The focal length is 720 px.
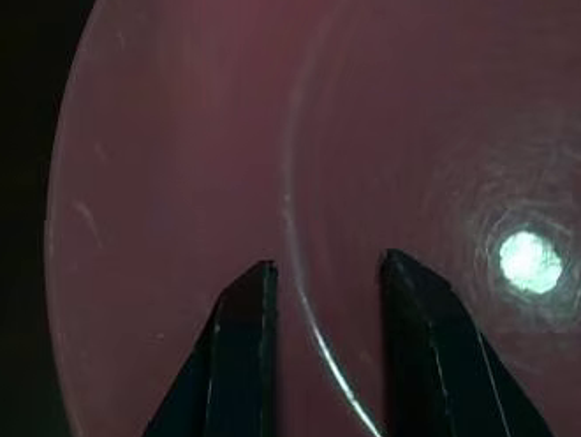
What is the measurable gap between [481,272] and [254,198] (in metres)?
0.038

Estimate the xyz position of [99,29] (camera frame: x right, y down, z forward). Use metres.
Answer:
(-0.029, -0.029, 0.108)

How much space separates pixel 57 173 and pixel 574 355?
0.079m

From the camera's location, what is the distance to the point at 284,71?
124mm

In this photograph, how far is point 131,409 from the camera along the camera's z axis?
0.097 metres

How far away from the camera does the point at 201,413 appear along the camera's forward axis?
7.7 cm

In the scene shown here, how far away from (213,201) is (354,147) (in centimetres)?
2.5

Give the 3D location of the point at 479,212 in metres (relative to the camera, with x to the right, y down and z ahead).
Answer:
(0.029, -0.001, 0.112)

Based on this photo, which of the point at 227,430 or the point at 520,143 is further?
the point at 520,143

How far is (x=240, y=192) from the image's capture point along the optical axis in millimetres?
117

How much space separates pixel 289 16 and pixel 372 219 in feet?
0.127

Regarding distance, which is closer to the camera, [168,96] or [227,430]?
[227,430]

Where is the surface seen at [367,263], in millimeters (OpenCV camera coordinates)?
(12, 7, 114)

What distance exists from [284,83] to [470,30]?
3.3 cm

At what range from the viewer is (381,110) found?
12.0cm

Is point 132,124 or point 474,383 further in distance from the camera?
point 132,124

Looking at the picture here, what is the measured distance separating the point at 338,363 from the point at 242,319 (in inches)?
0.85

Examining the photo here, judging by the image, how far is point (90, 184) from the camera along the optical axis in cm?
10.6

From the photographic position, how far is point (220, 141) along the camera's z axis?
0.117m

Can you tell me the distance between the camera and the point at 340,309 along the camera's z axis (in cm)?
11.6

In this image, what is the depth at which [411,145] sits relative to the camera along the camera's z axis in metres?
0.117
